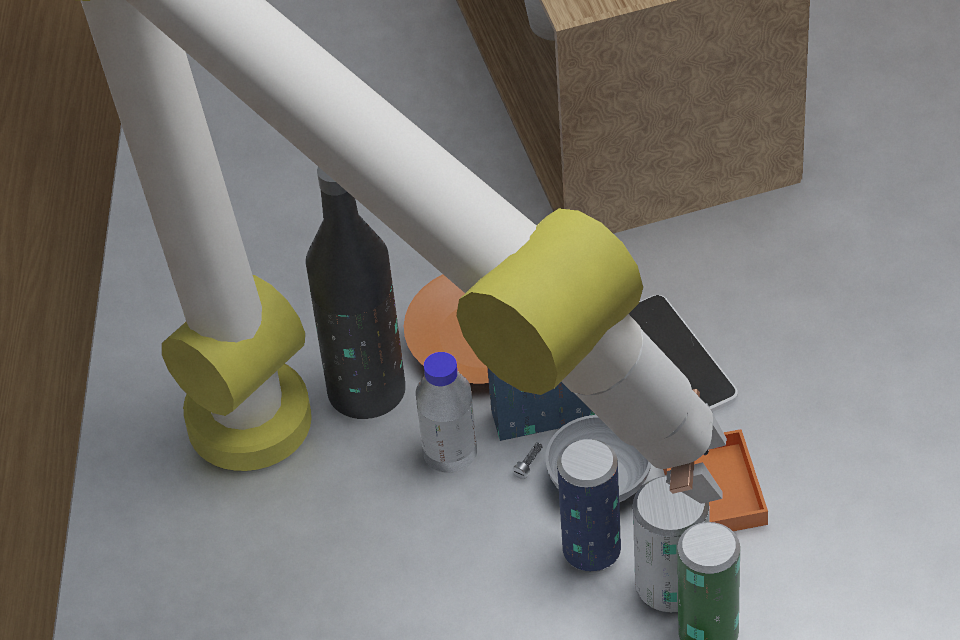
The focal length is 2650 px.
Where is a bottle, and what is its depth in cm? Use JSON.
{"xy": [446, 415], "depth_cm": 241.2}
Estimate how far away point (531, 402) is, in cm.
246.4
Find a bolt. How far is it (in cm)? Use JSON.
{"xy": [524, 465], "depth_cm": 245.7}
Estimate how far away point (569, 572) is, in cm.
239.2
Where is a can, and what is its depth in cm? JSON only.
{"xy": [708, 583], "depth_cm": 223.5}
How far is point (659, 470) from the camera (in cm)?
246.2
